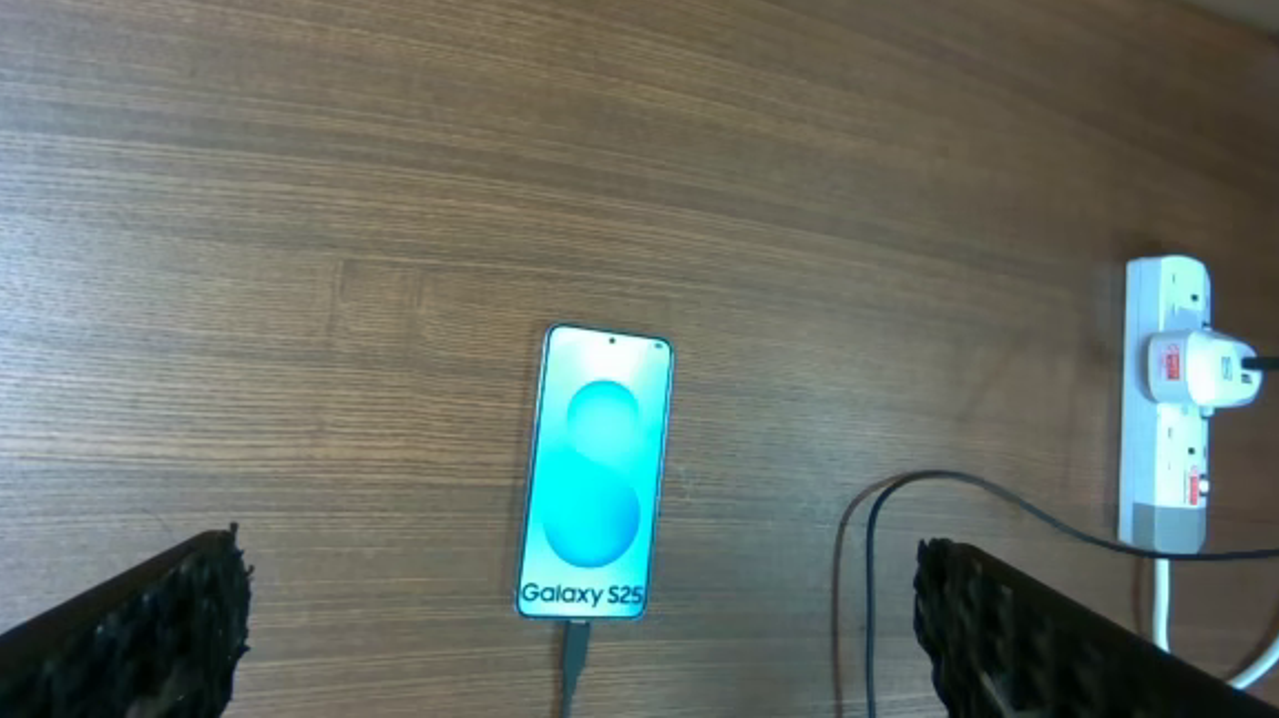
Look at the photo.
### The phone — how wide is it in reality? No need to be exact.
The real width of the phone is roughly 68 mm.

### Estimate the actual length of the phone. No need to be exact.
From one end to the other, the phone is roughly 144 mm.

